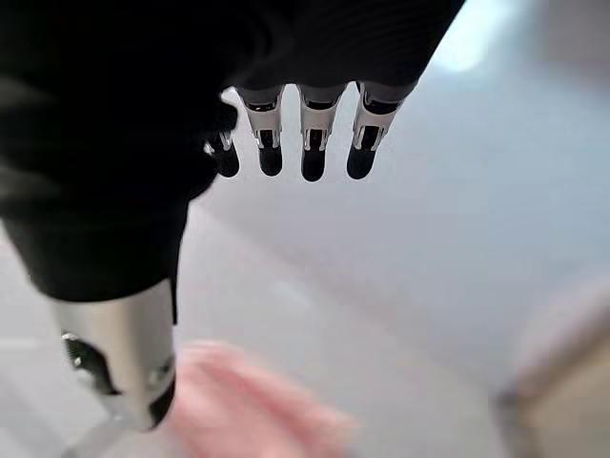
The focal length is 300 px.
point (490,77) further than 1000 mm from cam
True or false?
False.
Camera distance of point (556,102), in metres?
Approximately 0.531 m.
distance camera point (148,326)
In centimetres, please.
Approximately 6.4 cm.
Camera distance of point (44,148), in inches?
Approximately 1.6 in.
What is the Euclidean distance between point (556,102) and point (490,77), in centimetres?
Approximately 11.9 cm.
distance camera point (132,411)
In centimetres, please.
Approximately 9.8 cm.
